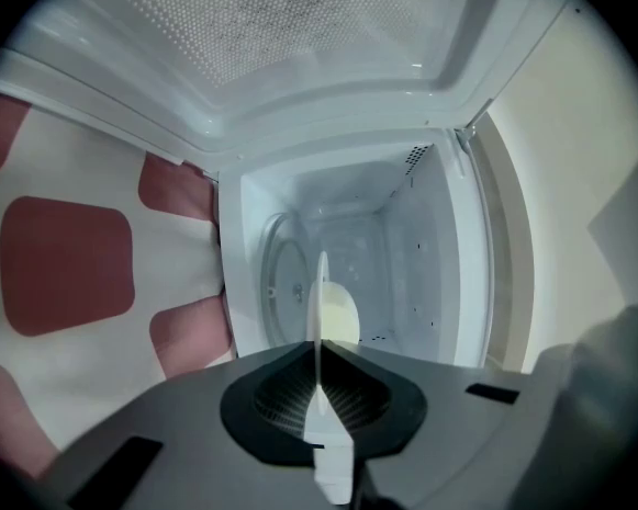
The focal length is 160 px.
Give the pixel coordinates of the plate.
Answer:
(320, 293)

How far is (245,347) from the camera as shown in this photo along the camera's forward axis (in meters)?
0.138

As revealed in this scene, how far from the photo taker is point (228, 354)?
14.7 cm

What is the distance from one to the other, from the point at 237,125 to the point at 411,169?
0.173m

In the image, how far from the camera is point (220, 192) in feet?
0.463

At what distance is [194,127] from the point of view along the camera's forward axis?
0.260 feet

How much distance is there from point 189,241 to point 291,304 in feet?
0.491

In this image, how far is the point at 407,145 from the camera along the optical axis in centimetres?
11.9

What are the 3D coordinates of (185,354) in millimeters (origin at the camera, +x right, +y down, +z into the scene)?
(-109, 82, 100)

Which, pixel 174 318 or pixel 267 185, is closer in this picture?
pixel 174 318

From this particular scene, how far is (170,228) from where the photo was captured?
0.108m

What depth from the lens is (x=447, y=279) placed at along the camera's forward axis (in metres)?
0.131

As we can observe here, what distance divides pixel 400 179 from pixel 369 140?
9.6cm

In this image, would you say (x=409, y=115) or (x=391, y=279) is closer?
(x=409, y=115)

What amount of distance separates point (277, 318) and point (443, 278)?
176 mm

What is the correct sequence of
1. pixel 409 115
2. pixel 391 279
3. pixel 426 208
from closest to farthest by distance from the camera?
pixel 409 115
pixel 426 208
pixel 391 279

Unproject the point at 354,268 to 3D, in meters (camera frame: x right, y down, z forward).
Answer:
(0.080, 0.030, 0.373)

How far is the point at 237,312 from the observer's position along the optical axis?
0.456 feet
